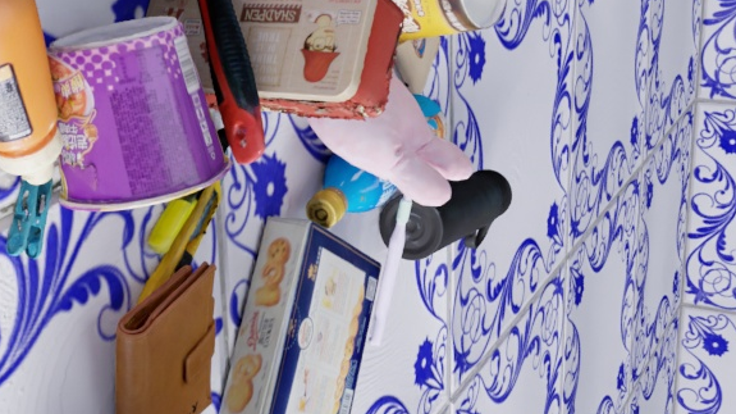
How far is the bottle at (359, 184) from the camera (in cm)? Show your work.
Opposite edges: (306, 215), (441, 114)
Actual size parallel to the image plane ≈ 15.5 cm
Apparent size = √((441 − 306)² + (215 − 114)²) = 169 px
Focal length ≈ 1170 px
Depth = focal length × actual size / apparent size = 1170 × 15.5 / 169 = 107.3 cm
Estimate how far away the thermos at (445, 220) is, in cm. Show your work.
Opposite edges: (380, 234), (512, 195)
Actual size parallel to the image plane ≈ 14.9 cm
Apparent size = √((512 − 380)² + (234 − 195)²) = 138 px
Depth = focal length × actual size / apparent size = 1170 × 14.9 / 138 = 126.3 cm
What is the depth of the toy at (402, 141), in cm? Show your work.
Opposite edges: (310, 121), (475, 169)
Actual size parallel to the image plane ≈ 14.9 cm
Apparent size = √((475 − 310)² + (169 − 121)²) = 172 px
Depth = focal length × actual size / apparent size = 1170 × 14.9 / 172 = 101.4 cm
